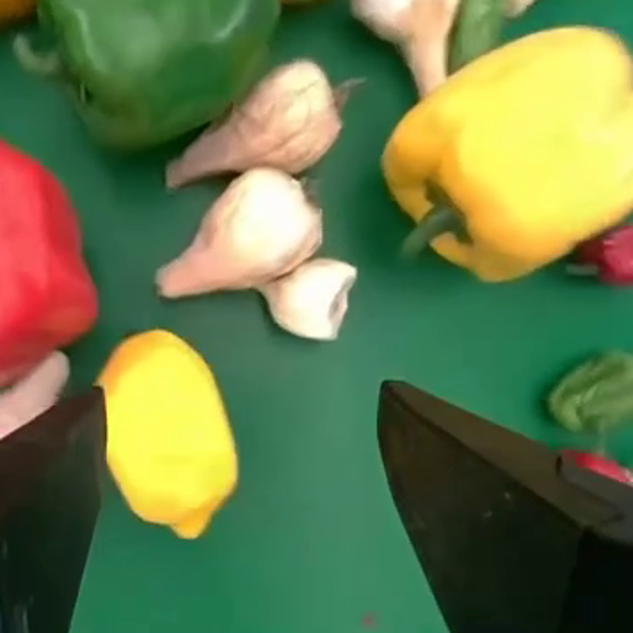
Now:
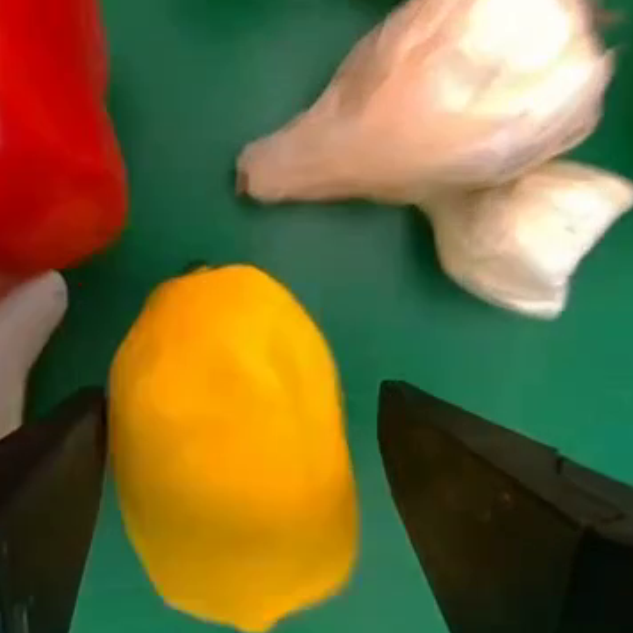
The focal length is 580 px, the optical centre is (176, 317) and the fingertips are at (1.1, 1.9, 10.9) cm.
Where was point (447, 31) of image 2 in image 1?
[238, 207]
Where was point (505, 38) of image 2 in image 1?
[264, 208]
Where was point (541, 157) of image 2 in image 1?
[297, 259]
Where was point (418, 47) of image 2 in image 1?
[229, 215]
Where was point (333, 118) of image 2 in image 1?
[199, 250]
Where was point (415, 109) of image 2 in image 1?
[231, 244]
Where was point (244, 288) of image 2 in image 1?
[160, 336]
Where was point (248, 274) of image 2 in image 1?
[162, 330]
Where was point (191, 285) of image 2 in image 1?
[132, 343]
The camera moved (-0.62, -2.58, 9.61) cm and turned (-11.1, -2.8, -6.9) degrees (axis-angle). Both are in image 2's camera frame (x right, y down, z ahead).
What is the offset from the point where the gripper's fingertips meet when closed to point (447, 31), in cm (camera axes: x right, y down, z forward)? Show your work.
In image 1: (238, 207)
Lens distortion: small
Without the rotation = (238, 207) rotated by (11.1, 2.8, 6.9) degrees = (292, 94)
Shift in x = 292 − 447 = -155 px
Pixels from centre = 292 − 176 = 116 px
Depth = (focal length × move right − pixels from centre × move ahead) ÷ shift = (580 × (-0.62) − 116 × 9.61) ÷ (-155) = (-359.6 − 1114.76) ÷ (-155) = -1474.36 ÷ (-155) = 9.5 cm
Right of the camera = (x − centre x) × depth ÷ focal length = (447 − 176) × 9.5 ÷ 580 = 4.4 cm
Down from the camera = (y − centre y) × depth ÷ focal length = (31 − 317) × 9.5 ÷ 580 = -4.7 cm
From the fingertips = (right, down, depth) − fingertips = (4.4, -4.7, 9.5) − (1.1, 1.9, 10.9) = (3.3, -6.6, -1.4) cm
Would closing now pinch that exact spot? no
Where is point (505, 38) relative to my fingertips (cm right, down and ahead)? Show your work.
In image 1: (264, 208)
Lens distortion: small
Without the rotation = (264, 208) rotated by (11.1, 2.8, 6.9) degrees = (319, 99)
Shift in x = 319 − 505 = -186 px
Pixels from centre = 319 − 176 = 143 px
Depth = (focal length × move right − pixels from centre × move ahead) ÷ shift = (580 × (-0.62) − 143 × 9.61) ÷ (-186) = (-359.6 − 1374.23) ÷ (-186) = -1733.83 ÷ (-186) = 9.3 cm
Right of the camera = (x − centre x) × depth ÷ focal length = (505 − 176) × 9.3 ÷ 580 = 5.3 cm
Down from the camera = (y − centre y) × depth ÷ focal length = (38 − 317) × 9.3 ÷ 580 = -4.5 cm
From the fingertips = (right, down, depth) − fingertips = (5.3, -4.5, 9.3) − (1.1, 1.9, 10.9) = (4.2, -6.4, -1.6) cm
Would closing now pinch that exact spot? no
